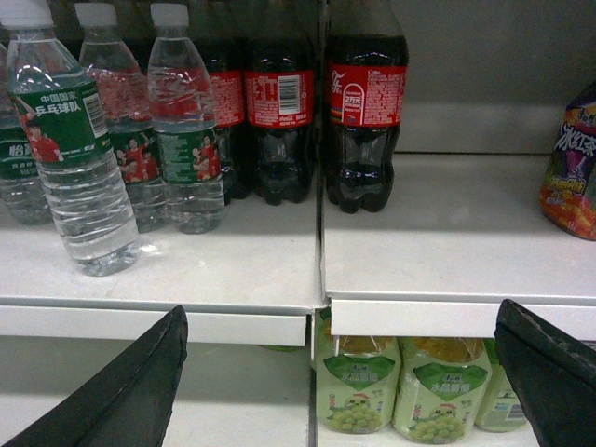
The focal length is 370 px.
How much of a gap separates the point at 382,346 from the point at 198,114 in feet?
1.01

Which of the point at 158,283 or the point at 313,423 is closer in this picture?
the point at 158,283

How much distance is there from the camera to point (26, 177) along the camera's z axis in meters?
0.40

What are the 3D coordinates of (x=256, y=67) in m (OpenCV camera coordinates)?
(-0.052, -0.174, 0.389)

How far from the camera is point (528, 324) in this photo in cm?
8.6

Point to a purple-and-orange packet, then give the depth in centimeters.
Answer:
(574, 172), 38.2 centimeters

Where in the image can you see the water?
[74,149]

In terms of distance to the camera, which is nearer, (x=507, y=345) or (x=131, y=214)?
(x=507, y=345)

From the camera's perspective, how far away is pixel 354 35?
0.36 metres

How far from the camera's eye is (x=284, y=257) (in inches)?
15.08

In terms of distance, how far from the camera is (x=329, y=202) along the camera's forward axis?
1.539 feet

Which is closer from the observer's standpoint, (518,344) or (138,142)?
(518,344)

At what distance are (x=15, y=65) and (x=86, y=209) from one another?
0.11 m

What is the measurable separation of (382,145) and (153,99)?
0.23 metres

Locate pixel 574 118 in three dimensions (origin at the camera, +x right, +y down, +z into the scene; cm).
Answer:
(27.6, -11.8, 38.1)

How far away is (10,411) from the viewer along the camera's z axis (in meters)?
0.51

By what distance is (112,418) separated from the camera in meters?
0.07

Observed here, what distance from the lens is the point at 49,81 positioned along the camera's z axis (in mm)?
267

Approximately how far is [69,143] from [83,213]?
0.06 m
